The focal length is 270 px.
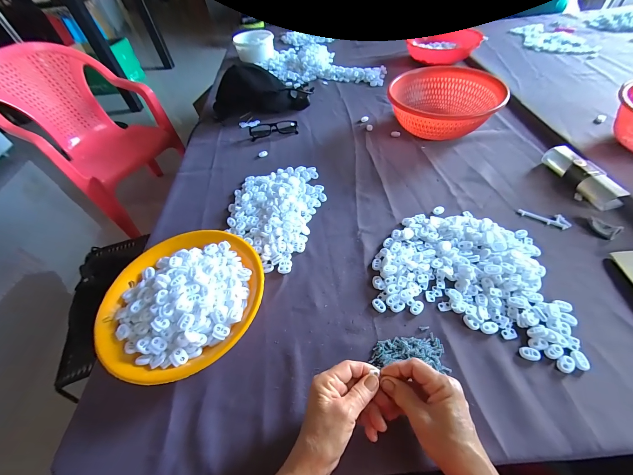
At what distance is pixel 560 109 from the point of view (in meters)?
0.70

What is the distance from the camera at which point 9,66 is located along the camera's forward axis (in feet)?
3.33

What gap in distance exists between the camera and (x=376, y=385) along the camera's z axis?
11.57 inches

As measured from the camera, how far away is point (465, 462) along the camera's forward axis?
0.23 meters

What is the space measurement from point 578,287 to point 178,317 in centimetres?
59.2

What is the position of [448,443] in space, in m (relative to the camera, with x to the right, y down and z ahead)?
(0.119, 0.185, 0.239)

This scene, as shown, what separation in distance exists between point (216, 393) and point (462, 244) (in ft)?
1.44

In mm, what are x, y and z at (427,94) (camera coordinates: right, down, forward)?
(302, -388, 720)

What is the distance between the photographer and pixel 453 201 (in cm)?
52.9

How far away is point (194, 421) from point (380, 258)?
345 mm

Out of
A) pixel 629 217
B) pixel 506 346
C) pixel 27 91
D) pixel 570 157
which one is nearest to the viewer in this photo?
pixel 506 346

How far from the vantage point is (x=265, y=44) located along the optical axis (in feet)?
3.65

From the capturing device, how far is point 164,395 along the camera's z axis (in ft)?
1.15

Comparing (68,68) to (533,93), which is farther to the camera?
(68,68)

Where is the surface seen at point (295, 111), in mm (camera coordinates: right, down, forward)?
(-64, -386, 818)

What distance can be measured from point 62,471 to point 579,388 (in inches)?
24.32

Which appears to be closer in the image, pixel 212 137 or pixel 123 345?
pixel 123 345

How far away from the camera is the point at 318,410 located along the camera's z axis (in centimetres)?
26.6

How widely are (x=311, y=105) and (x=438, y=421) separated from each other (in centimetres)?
84.3

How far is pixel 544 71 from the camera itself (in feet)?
2.78

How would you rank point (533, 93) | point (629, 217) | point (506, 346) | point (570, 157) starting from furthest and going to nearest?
point (533, 93) → point (570, 157) → point (629, 217) → point (506, 346)

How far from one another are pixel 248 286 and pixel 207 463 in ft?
0.70

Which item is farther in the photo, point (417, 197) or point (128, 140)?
point (128, 140)
